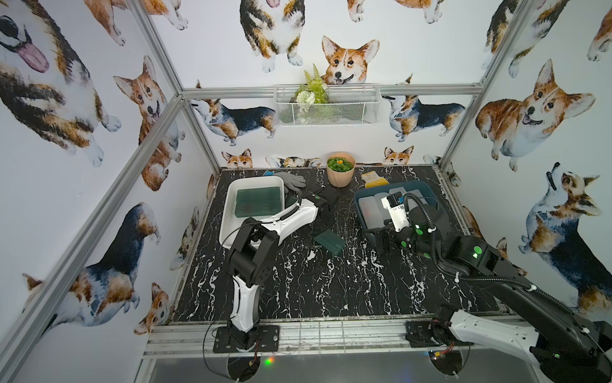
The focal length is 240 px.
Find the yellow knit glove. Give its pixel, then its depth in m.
(371, 179), 1.177 m
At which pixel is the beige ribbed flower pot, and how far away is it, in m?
(340, 165), 1.080 m
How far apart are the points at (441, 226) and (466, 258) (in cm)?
7.3
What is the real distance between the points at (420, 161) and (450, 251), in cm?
87.3
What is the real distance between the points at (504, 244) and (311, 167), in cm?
88.8
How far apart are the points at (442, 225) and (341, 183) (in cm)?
68.6
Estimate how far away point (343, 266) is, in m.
0.91
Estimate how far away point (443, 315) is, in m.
0.67
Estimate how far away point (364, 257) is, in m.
0.93
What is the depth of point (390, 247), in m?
0.59
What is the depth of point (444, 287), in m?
0.86
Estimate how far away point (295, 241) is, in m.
0.98
